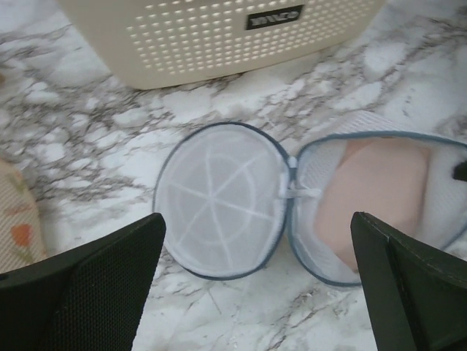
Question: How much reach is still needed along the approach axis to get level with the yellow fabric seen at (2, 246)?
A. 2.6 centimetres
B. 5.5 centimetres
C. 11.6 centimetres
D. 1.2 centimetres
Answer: B

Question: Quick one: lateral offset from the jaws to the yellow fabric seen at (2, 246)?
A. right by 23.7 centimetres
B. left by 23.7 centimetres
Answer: B

